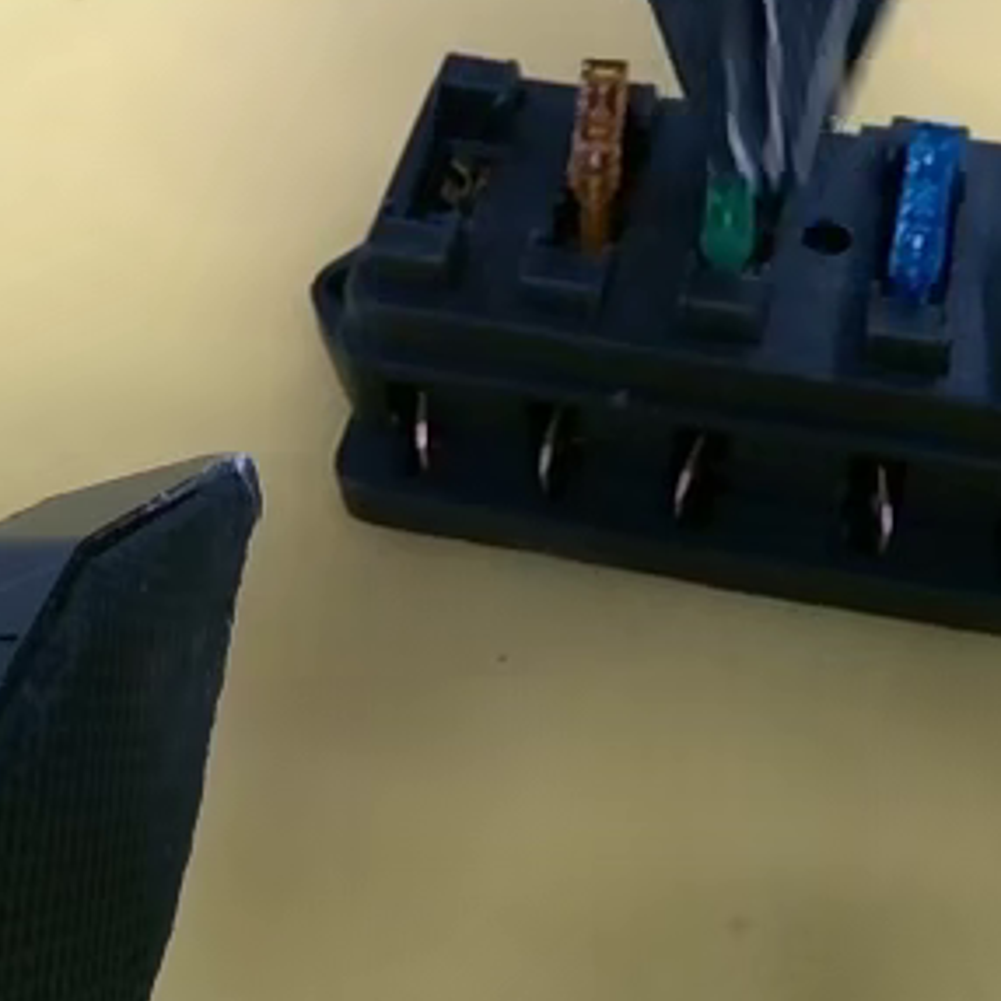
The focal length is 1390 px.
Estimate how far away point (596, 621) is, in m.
0.14
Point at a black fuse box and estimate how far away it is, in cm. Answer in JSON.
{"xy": [799, 432], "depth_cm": 13.3}
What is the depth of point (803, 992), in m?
0.12
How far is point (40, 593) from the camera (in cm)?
7.2
